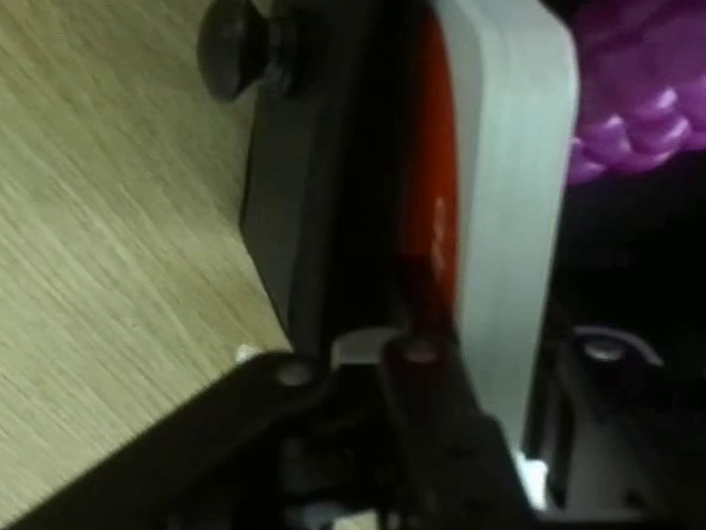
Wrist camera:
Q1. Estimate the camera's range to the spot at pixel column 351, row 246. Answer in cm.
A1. Maybe 17.8 centimeters.

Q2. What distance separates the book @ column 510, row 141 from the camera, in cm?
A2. 12.5 centimeters or so.

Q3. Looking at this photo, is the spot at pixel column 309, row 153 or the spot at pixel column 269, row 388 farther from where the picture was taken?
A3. The farther one is the spot at pixel column 309, row 153.

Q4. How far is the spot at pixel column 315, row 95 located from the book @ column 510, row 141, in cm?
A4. The distance is about 5.0 centimeters.

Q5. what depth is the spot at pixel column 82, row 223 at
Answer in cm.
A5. The spot at pixel column 82, row 223 sits about 23.3 centimeters away.

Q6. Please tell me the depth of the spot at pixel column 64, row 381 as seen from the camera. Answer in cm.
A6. Maybe 25.8 centimeters.

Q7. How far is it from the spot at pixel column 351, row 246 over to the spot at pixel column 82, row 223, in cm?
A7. The distance is about 9.1 centimeters.

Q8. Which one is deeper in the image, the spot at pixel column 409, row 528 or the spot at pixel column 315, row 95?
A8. Looks like the spot at pixel column 315, row 95.

